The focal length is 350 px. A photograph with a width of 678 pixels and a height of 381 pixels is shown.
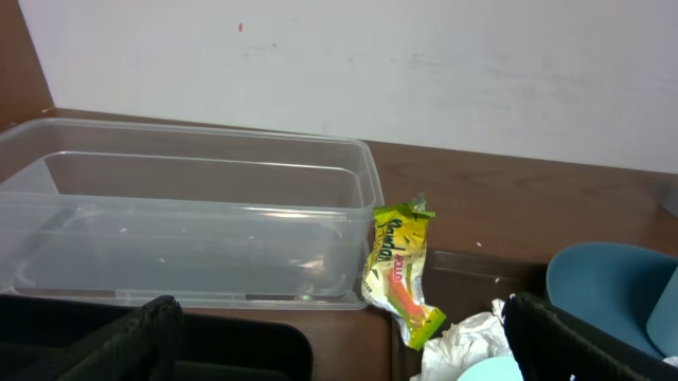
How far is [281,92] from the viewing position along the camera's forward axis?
58.7 centimetres

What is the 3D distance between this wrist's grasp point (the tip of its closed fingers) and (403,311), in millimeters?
182

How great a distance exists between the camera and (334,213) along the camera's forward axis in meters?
0.254

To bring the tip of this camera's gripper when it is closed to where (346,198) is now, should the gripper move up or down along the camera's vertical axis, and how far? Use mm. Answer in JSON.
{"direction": "up", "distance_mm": 26}

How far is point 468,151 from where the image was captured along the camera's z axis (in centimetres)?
61.7

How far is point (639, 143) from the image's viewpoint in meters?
0.587

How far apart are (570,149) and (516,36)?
230 millimetres

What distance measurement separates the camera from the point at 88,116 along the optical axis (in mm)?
605

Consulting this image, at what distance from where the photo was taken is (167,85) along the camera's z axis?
0.593m

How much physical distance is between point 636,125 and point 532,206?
0.282m

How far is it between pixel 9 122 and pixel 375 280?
0.663m

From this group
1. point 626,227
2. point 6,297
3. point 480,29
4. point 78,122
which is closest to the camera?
point 6,297

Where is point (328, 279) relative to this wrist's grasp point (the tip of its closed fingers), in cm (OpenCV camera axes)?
(-1.0, 4.3, 20.2)

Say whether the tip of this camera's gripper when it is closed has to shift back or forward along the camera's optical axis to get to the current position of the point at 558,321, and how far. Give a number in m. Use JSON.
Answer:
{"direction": "back", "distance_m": 0.022}

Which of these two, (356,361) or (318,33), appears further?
(318,33)

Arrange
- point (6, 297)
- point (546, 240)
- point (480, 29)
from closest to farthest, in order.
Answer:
point (6, 297)
point (546, 240)
point (480, 29)

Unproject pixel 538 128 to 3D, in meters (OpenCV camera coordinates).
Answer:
(0.337, -0.108, 0.586)

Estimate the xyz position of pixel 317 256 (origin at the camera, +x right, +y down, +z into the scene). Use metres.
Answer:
(-0.020, 0.053, 0.281)

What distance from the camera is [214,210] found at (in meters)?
0.252

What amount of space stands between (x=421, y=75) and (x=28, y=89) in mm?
659

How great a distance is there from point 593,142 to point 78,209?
722 mm

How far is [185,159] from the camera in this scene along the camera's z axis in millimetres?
360

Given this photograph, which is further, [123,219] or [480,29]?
[480,29]

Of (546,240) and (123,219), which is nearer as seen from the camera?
(123,219)

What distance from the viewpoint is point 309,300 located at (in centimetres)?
29.9

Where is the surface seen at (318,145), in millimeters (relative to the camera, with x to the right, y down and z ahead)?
(-24, -47, 354)

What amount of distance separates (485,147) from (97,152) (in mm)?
571
